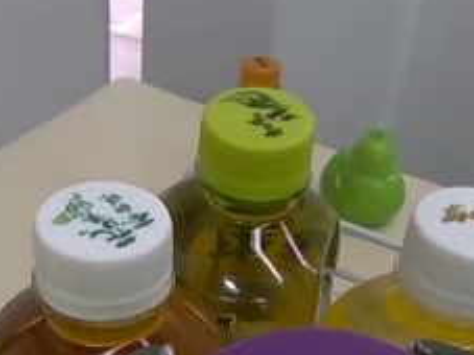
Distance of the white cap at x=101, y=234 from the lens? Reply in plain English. Around 176mm.
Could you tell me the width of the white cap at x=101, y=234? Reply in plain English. Roughly 29mm.
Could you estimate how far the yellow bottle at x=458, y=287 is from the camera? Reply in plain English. The camera is 184mm from the yellow bottle at x=458, y=287.
